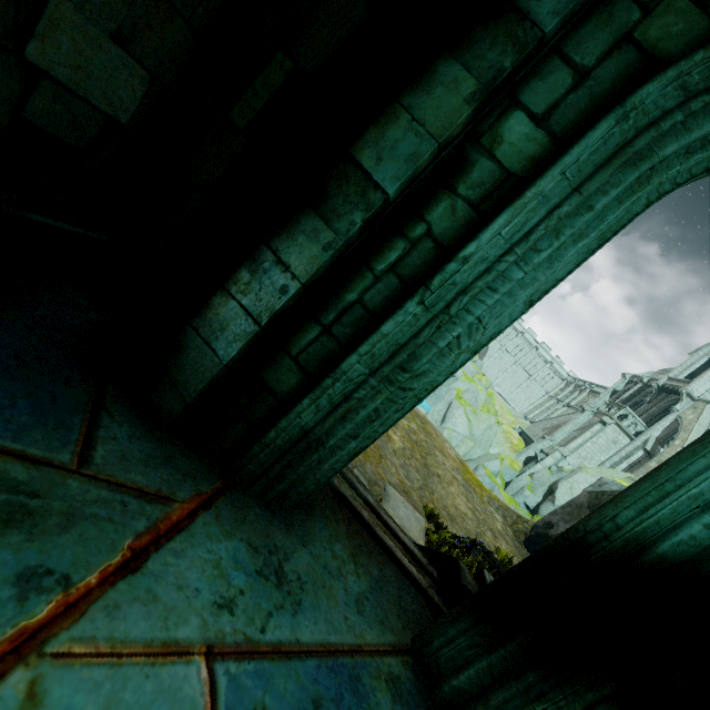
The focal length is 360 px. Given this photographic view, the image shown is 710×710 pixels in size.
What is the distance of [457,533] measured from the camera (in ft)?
27.4

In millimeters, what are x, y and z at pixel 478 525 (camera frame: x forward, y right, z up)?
(9758, 3400, -4681)

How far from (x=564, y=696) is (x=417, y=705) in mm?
865

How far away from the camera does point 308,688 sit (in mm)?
1772

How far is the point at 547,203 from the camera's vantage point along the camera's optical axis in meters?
1.92

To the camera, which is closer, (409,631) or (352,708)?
(352,708)

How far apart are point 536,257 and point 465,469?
13217 millimetres

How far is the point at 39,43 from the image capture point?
2.09 m

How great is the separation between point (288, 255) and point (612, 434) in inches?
1491

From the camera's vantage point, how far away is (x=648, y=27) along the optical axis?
5.76 ft

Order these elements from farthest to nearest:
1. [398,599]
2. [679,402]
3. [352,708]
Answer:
[679,402], [398,599], [352,708]

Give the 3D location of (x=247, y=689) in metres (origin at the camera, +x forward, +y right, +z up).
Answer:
(1.56, -0.47, -1.47)

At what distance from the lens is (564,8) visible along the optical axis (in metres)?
1.71

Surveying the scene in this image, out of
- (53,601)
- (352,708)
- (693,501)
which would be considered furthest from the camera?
(693,501)

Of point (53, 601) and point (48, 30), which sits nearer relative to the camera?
point (53, 601)

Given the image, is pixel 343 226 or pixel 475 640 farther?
pixel 475 640

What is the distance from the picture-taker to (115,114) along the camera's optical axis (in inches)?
105

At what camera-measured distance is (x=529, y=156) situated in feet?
6.23

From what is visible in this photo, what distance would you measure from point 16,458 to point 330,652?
187cm

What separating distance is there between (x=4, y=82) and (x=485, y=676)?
4.68 meters

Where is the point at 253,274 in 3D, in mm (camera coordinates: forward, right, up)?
(2109, -603, 478)

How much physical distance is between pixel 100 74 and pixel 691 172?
378 cm

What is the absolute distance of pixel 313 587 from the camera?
2268 mm
